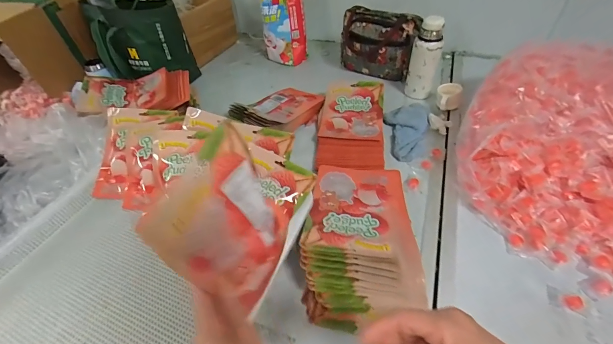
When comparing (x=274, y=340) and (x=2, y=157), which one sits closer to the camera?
(x=274, y=340)

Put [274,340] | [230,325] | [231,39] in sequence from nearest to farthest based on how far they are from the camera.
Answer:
[230,325] → [274,340] → [231,39]

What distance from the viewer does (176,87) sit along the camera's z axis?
2.780 ft

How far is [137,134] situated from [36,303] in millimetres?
356

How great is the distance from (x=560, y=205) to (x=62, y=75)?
141.2 centimetres

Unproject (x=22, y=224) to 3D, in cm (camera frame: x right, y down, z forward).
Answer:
(-55.8, 10.3, 58.9)

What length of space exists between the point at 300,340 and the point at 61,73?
1123mm

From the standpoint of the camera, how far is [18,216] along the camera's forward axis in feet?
1.967

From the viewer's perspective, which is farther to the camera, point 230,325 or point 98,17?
point 98,17

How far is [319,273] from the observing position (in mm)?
461

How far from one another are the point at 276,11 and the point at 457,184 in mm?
809

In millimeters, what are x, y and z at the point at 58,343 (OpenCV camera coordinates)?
(-404, 280, 492)

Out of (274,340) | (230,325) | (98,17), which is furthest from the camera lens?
(98,17)

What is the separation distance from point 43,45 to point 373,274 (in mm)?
1153

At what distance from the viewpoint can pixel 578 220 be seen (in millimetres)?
557

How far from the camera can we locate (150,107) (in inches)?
31.86

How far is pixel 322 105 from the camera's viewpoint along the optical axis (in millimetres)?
861

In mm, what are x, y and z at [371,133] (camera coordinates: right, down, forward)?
(163, -99, 750)

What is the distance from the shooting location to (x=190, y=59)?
101.9cm

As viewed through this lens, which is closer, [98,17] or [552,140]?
[552,140]

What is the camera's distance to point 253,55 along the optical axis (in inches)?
46.80

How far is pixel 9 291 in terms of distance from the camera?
519 millimetres

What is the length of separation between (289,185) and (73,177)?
0.514m
